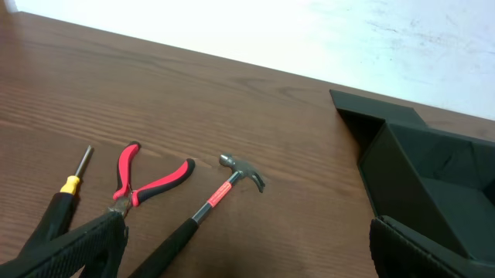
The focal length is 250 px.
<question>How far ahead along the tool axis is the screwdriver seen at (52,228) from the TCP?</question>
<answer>0.076 m.</answer>
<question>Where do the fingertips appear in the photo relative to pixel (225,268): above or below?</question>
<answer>Above.</answer>
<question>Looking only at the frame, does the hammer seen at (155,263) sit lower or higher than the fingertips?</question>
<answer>Lower.</answer>
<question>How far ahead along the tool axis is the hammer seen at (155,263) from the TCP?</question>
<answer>0.068 m.</answer>
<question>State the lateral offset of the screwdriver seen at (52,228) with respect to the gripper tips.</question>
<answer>Left 0.157 m.</answer>
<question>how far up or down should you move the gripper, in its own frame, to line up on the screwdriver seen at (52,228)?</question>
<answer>Down 0.079 m.</answer>
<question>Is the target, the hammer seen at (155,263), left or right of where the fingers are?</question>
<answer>Left.</answer>
